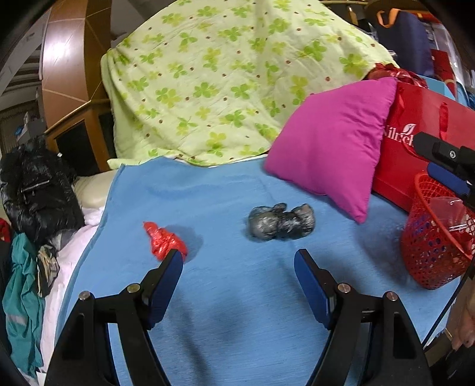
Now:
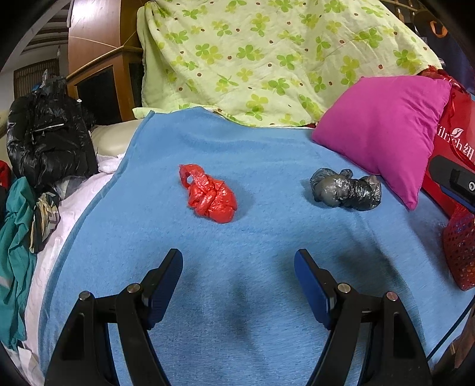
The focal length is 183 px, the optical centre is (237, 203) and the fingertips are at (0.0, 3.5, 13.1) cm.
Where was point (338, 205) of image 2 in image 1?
[271, 238]
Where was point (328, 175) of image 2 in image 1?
[261, 213]
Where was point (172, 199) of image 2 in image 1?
[142, 247]
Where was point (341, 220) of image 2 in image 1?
[275, 251]
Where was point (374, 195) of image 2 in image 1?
[305, 224]
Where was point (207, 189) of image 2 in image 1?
[161, 241]
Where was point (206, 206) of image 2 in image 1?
[162, 254]
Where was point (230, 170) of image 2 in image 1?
[185, 218]
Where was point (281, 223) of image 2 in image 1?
[221, 260]
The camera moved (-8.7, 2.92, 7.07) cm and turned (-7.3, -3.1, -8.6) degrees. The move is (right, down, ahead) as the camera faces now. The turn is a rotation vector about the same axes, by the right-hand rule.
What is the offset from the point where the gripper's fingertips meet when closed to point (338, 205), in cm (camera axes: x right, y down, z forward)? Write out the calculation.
Same point in image 1: (271, 238)
Lens distortion: too large to triangulate
Depth by eye ≈ 25.6 cm
Right of the camera ≈ 16.0 cm
Down from the camera ≈ 0.2 cm
From the fingertips = (right, down, depth) − fingertips = (16.0, 0.2, 25.6) − (0.0, 3.5, 13.1) = (16.0, -3.3, 12.5) cm
Between the fingers? no
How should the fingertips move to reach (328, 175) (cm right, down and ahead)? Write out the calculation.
Same point in image 1: (261, 213)
Lens distortion: too large to triangulate
Depth by eye ≈ 26.5 cm
Right of the camera ≈ 14.7 cm
Down from the camera ≈ -4.6 cm
From the fingertips = (right, down, depth) − fingertips = (14.7, -4.6, 26.5) − (0.0, 3.5, 13.1) = (14.7, -8.1, 13.4) cm
Between the fingers? no
